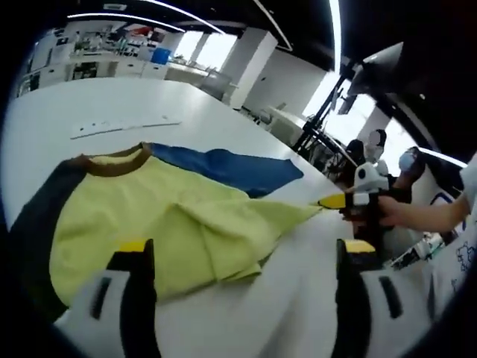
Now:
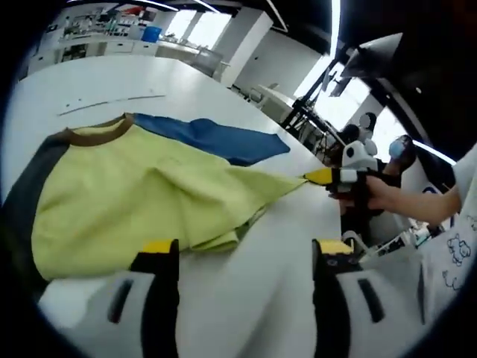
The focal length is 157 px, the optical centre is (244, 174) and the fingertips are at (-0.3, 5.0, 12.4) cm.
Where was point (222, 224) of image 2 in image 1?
[245, 257]
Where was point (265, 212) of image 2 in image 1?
[283, 241]
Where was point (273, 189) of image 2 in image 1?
[289, 218]
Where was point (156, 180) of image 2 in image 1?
[178, 216]
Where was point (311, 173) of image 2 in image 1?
[325, 198]
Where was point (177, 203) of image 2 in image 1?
[202, 241]
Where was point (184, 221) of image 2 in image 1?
[210, 258]
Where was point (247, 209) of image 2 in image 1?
[267, 242]
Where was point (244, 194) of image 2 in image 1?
[264, 226]
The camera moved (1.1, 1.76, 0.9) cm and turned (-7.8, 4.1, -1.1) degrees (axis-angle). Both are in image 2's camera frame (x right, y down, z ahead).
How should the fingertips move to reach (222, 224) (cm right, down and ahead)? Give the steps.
Match in image 1: (245, 257)
Lens distortion: too large to triangulate
Depth by eye ≈ 14.8 cm
Right of the camera ≈ -2.2 cm
Down from the camera ≈ 4.9 cm
From the fingertips = (right, down, depth) - fingertips = (-2.2, 4.9, 14.8) - (-0.3, 5.0, 12.4) = (-1.9, -0.1, 2.4) cm
Between the fingers? no
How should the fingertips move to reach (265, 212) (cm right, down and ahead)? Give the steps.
Match in image 1: (283, 241)
Lens distortion: small
With the camera's turn undone = (283, 241) rotated by (7.8, -4.1, 1.1) degrees = (269, 217)
Parallax in y = 217 - 212 = 5 px, too small to triangulate
Depth by eye ≈ 24.2 cm
Right of the camera ≈ 3.4 cm
Down from the camera ≈ 6.1 cm
From the fingertips = (right, down, depth) - fingertips = (3.4, 6.1, 24.2) - (-0.3, 5.0, 12.4) = (3.7, 1.1, 11.8) cm
Between the fingers? no
